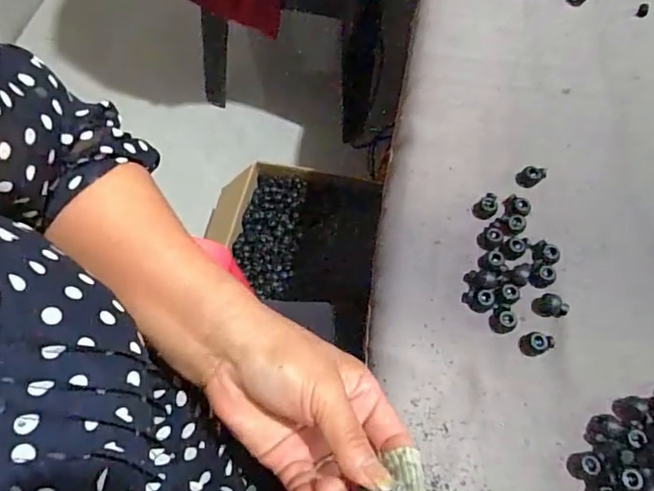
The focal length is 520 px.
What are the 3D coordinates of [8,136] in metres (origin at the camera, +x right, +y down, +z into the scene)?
(-0.149, -0.051, 0.244)

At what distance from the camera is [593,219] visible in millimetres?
415

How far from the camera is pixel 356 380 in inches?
11.67

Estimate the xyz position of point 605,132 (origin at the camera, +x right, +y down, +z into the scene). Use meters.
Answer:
(0.243, -0.098, 0.457)

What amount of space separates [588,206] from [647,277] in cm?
6.9

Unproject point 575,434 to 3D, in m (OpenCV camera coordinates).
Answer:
(0.165, 0.125, 0.346)

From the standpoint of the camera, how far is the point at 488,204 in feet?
1.339

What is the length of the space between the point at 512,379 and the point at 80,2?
4.643 feet

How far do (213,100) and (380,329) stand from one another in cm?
92.5

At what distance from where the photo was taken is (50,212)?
31.4cm

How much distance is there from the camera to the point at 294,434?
29.6 centimetres

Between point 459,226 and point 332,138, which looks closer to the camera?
point 459,226

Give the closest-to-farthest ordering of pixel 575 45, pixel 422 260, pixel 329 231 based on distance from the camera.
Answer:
pixel 422 260 < pixel 575 45 < pixel 329 231

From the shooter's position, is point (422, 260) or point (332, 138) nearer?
point (422, 260)

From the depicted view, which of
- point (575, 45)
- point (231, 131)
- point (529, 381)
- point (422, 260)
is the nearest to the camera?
point (529, 381)

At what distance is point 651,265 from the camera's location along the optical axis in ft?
1.312

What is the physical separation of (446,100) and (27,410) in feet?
1.300

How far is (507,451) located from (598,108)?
31.2 centimetres

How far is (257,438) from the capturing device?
0.289m

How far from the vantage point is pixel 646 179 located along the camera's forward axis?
43.8cm

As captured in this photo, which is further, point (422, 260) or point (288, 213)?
point (288, 213)

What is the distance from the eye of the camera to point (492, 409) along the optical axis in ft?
1.150

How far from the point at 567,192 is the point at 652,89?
0.519 ft
